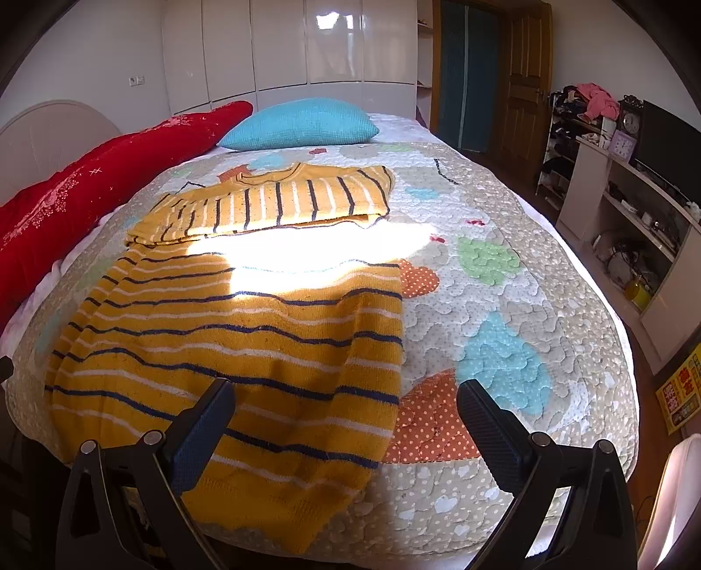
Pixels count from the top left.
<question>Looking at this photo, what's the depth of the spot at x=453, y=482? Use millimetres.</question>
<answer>141mm</answer>
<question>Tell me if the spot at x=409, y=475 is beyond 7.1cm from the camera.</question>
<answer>yes</answer>
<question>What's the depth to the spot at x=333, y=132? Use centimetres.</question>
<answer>59.3cm</answer>
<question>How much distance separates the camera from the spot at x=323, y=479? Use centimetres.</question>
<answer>13.0cm</answer>
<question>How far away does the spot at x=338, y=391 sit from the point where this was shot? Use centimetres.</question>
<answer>15.8cm</answer>
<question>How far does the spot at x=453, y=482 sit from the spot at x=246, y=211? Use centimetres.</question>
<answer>35.5cm</answer>
